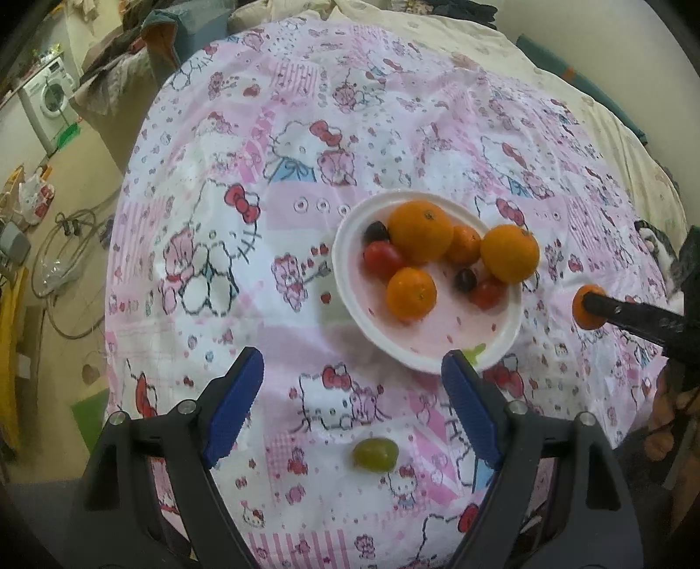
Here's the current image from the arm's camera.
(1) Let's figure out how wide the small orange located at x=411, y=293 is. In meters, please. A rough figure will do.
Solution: Approx. 0.04 meters.
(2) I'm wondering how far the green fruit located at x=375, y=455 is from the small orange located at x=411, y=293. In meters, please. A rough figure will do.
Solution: Approx. 0.13 meters.
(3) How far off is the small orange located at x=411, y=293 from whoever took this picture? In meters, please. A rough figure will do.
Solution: Approx. 0.21 meters.
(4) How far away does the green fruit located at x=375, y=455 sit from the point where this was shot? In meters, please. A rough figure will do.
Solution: Approx. 0.16 meters.
